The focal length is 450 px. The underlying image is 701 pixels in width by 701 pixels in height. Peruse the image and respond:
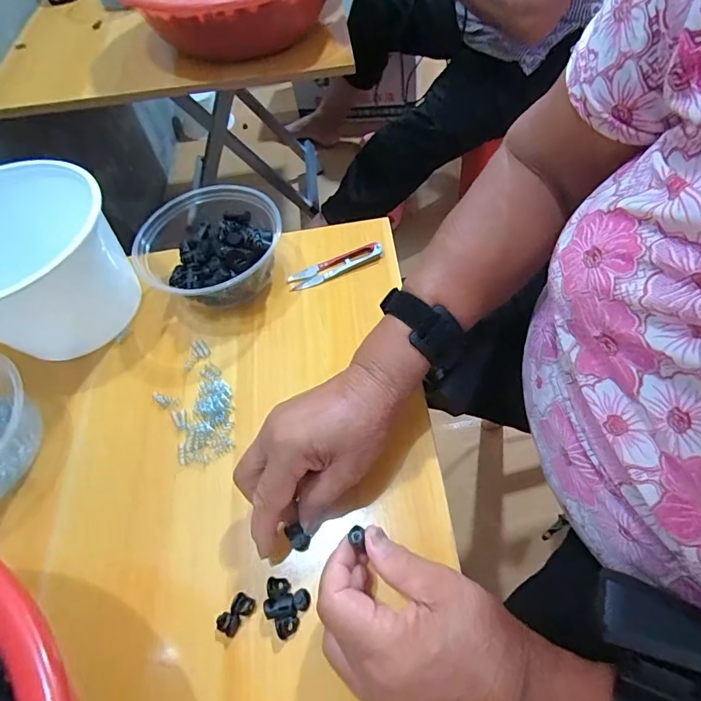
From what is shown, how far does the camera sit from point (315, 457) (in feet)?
0.98

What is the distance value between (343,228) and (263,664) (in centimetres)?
39.0

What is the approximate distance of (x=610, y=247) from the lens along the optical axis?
8.34 inches

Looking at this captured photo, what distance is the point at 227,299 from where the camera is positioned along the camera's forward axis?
0.45 metres

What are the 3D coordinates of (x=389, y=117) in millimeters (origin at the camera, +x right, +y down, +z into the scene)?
(123, -712, 1328)

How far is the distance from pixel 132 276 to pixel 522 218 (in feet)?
1.19

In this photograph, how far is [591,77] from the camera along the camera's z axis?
22.7cm

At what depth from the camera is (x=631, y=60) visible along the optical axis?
204 mm

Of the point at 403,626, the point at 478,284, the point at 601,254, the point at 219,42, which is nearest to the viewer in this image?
the point at 601,254

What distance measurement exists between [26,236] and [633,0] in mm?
455

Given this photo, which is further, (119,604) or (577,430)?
(119,604)

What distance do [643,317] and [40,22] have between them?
104.6 centimetres

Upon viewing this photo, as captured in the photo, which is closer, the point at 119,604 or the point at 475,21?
the point at 119,604

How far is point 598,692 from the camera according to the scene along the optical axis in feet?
0.72

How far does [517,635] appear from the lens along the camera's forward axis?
0.25m

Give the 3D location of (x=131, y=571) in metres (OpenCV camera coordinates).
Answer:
(-0.156, 0.159, 0.348)

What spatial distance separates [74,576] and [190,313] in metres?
0.23

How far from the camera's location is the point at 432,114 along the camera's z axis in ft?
2.76

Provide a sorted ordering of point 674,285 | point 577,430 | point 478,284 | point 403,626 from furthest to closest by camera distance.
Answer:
1. point 478,284
2. point 577,430
3. point 403,626
4. point 674,285

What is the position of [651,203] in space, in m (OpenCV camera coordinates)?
(0.139, -0.068, 0.191)

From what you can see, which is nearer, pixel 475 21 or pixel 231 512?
pixel 231 512

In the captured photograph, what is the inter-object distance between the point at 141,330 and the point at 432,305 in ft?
0.94

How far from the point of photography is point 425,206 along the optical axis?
3.792ft
